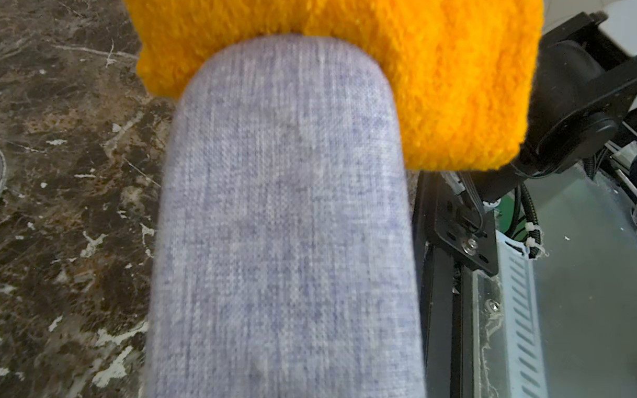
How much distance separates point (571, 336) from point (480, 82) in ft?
1.086

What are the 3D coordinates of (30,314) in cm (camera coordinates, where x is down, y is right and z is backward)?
(4.9, -12.9, -14.3)

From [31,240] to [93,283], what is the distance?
36 mm

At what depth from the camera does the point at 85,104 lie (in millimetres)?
217

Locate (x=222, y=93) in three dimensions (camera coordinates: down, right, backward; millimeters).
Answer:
(-24, -25, -87)

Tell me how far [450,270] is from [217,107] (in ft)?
0.884

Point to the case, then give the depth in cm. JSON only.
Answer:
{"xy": [284, 282], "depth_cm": 7.2}

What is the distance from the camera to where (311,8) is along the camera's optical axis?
0.284 feet

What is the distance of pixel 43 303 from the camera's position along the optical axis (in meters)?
0.147

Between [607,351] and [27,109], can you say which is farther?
[607,351]

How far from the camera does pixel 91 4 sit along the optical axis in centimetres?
27.0

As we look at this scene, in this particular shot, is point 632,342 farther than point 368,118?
Yes

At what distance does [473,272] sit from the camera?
0.316 meters

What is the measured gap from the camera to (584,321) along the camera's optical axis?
0.361 meters

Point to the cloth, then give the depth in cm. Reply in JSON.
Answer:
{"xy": [327, 0], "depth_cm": 8.6}

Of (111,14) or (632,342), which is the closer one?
(111,14)

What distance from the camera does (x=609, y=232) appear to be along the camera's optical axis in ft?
1.684

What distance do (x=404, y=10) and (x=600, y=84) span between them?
228 millimetres

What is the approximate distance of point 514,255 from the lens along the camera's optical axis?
1.195 feet
